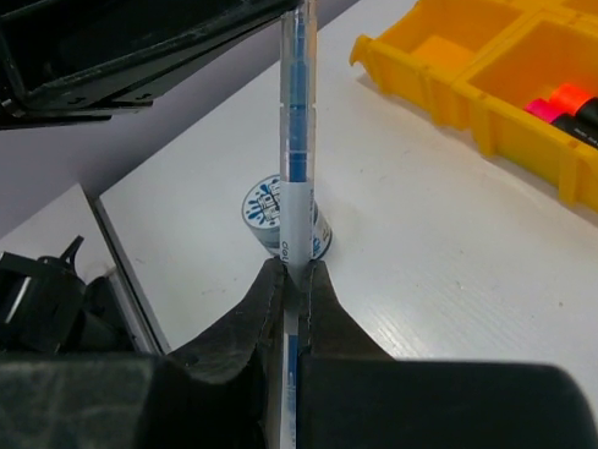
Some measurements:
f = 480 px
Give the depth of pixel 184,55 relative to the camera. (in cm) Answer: The depth is 13.0 cm.
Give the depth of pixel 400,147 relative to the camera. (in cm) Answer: The depth is 50.8 cm.
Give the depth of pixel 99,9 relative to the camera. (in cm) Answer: The depth is 12.9 cm.
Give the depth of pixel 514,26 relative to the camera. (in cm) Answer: The depth is 43.1 cm.
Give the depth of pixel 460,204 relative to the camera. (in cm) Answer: The depth is 44.0 cm.
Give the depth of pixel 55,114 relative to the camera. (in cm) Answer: The depth is 14.7 cm.
